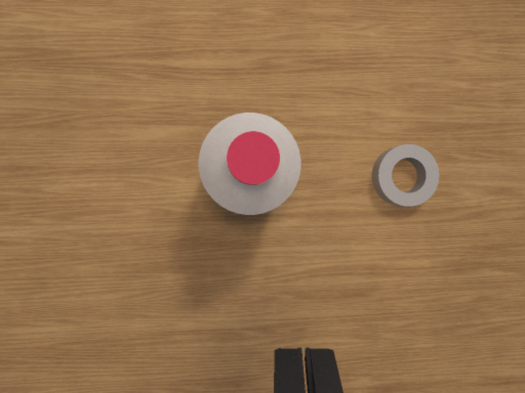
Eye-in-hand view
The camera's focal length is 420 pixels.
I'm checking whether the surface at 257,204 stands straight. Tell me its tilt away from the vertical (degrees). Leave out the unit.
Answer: 35
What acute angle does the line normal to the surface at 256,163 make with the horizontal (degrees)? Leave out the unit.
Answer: 90
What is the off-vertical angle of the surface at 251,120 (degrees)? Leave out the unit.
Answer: 35
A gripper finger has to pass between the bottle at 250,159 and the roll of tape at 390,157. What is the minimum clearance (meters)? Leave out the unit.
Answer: 0.084
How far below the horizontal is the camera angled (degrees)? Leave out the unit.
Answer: 86
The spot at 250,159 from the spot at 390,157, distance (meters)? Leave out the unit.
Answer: 0.188
